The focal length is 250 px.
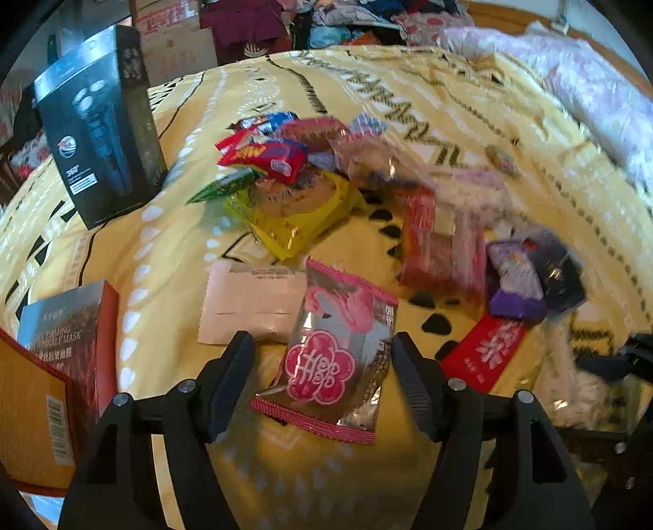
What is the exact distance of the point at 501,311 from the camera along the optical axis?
118mm

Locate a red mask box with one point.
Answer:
[74,334]

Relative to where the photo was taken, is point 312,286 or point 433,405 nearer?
point 433,405

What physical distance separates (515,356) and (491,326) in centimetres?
2.8

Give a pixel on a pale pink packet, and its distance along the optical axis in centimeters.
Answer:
[249,302], 12.6 centimeters

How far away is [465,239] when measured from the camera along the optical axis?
0.14m

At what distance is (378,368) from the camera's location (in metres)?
0.11

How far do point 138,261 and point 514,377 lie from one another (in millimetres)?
251

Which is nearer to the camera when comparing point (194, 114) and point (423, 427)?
point (423, 427)

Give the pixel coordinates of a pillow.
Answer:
(571, 90)

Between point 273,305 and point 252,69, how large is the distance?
812 millimetres

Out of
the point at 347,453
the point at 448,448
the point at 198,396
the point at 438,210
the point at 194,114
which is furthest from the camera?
the point at 194,114

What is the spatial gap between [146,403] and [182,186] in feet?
0.61

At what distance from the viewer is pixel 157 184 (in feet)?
0.64

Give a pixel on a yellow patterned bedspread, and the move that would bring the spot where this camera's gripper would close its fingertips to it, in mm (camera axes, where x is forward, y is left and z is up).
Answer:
[408,102], offset (225, -149, 336)

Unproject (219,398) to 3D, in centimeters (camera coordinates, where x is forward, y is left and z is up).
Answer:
(6.9, 3.4, -4.2)

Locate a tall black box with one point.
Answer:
(102, 126)

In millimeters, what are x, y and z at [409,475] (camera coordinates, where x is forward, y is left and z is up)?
(79, -37, -90)

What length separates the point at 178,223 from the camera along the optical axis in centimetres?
16.1

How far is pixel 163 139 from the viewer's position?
269 mm

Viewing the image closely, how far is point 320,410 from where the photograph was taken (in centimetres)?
9.5

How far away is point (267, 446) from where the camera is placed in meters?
0.09

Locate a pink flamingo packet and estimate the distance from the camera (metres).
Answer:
(333, 355), 0.102 metres
